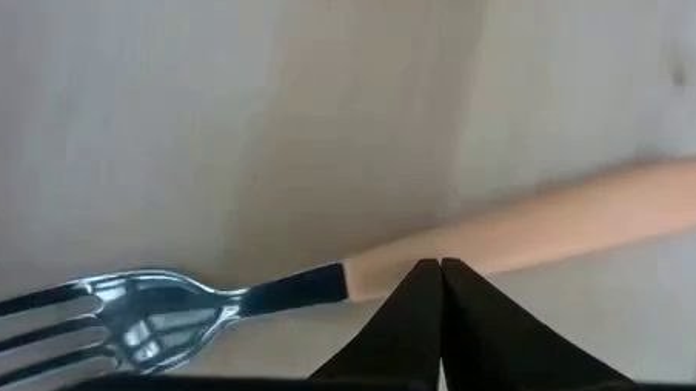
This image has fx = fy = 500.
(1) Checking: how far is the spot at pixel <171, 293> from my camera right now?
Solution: ~4.1 inches
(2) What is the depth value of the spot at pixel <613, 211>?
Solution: ~4.8 inches
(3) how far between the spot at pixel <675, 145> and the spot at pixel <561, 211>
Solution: ~1.8 inches
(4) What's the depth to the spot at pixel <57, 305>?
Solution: ~3.9 inches
